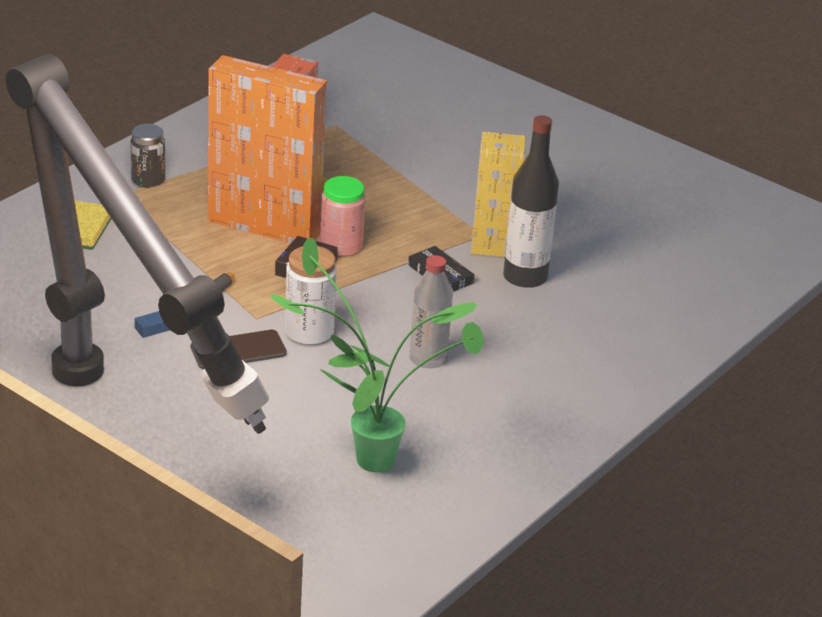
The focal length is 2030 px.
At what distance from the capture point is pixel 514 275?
339.1cm

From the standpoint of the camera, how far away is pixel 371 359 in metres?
2.93

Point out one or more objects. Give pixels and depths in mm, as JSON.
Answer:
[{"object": "box", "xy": [266, 149], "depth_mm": 3374}, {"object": "block", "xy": [149, 324], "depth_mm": 3213}]

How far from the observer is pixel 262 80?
10.842 feet

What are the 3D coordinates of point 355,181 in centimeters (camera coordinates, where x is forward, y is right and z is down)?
(340.7, -9.4, -21.3)

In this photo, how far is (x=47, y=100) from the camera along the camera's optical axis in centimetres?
284.9

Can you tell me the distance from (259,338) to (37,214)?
1.725ft

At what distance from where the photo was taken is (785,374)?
434.8 cm

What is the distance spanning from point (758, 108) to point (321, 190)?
216.8cm

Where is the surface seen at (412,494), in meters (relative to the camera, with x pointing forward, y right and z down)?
(2.946, 0.002, 0.270)

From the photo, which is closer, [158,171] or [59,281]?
[59,281]

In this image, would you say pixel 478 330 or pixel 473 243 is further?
pixel 473 243

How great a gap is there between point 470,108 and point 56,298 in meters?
1.13

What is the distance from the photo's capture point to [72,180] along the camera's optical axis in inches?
141.19

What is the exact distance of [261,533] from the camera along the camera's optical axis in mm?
2410

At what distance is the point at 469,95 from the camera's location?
3.92 m

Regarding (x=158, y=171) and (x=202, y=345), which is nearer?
(x=202, y=345)

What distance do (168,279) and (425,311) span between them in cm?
54.1
